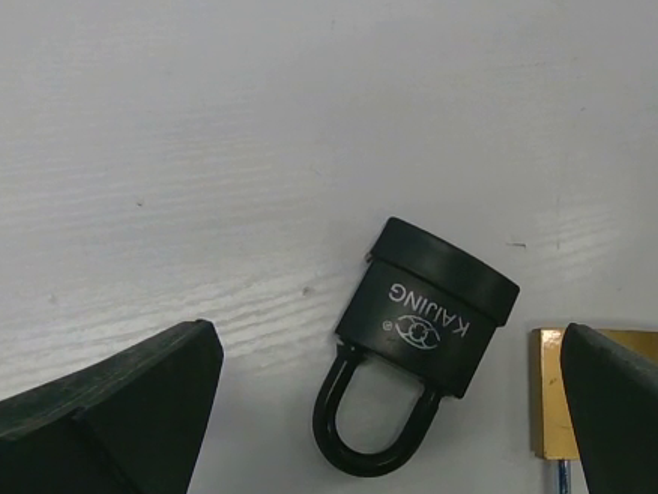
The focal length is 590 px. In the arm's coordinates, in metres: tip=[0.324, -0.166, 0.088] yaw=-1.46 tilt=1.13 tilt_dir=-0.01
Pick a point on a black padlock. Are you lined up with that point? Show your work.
Black padlock: pixel (427, 307)
Going straight down, the gripper lands at: (355, 349)
Gap right in the picture ≈ 0.025 m
Gap up in the picture ≈ 0.014 m
Picture right, in the arm's axes = (cos(yaw), sin(yaw)) = (cos(-1.46), sin(-1.46)) = (0.111, -0.994)
Picture up, in the arm's axes = (-sin(yaw), cos(yaw)) = (0.994, 0.111)
Move = gap right × picture right + gap up × picture up = 0.025 × (0.111, -0.994) + 0.014 × (0.994, 0.111) = (0.017, -0.023) m
Target = tip + move = (0.324, -0.166) + (0.017, -0.023) = (0.341, -0.189) m
Length of the move = √(0.017² + (-0.023)²) = 0.029 m
Lined up (within 0.02 m)? 0.029 ≥ 0.02, so no
